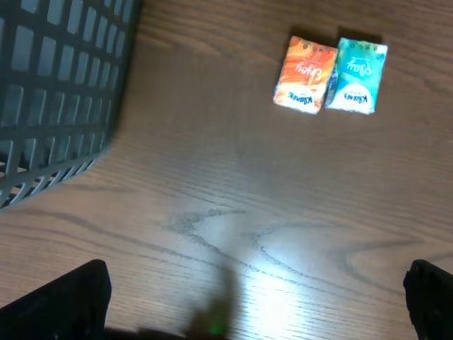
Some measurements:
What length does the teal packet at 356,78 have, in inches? 2.9 inches
